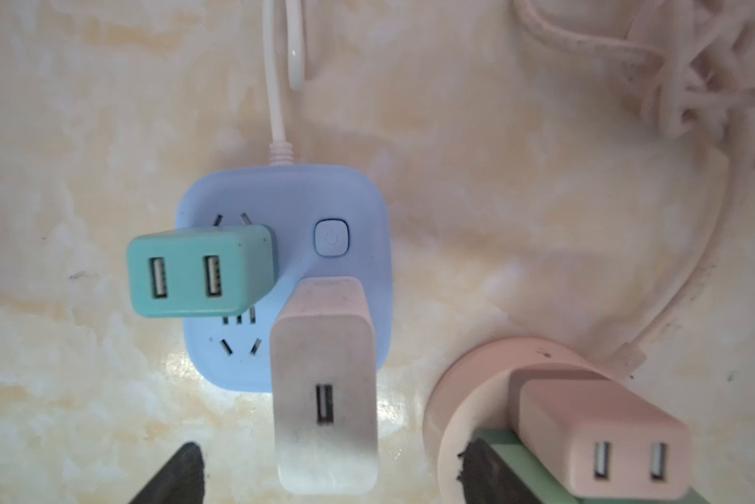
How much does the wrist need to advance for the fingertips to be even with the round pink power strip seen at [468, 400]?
2.4 inches.
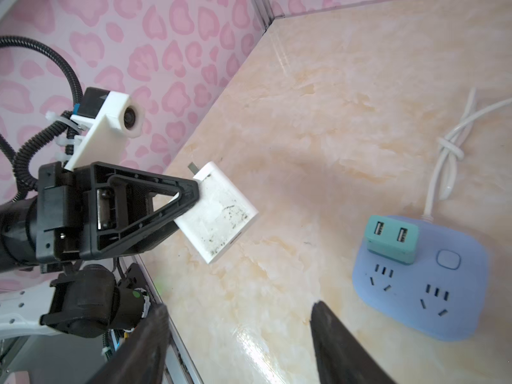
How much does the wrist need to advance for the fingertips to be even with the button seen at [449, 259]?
3.7 inches.
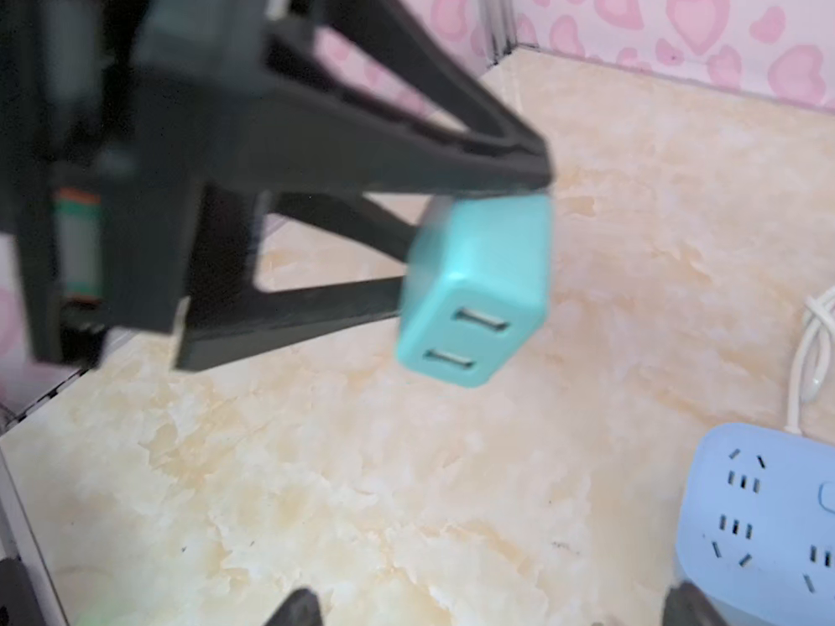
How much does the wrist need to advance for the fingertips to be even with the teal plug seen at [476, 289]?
1.6 inches.
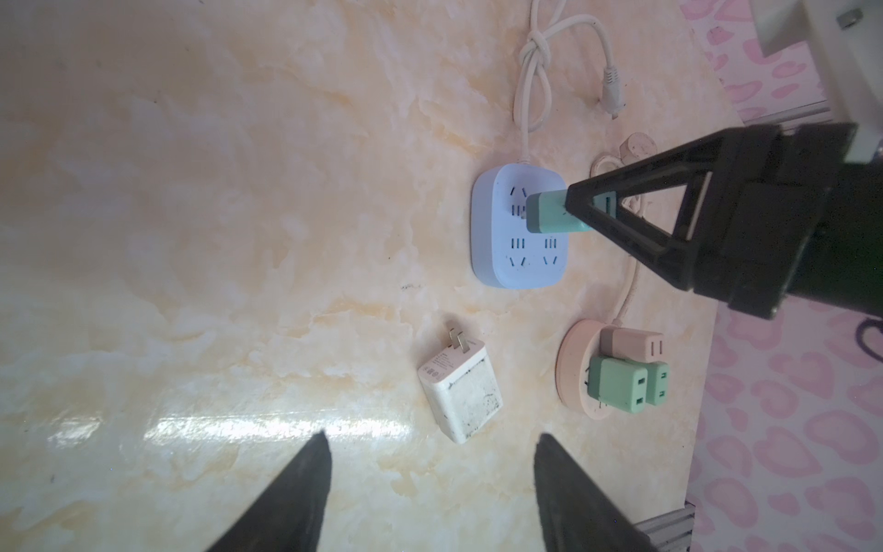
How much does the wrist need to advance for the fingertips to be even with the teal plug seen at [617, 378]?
6.4 inches.
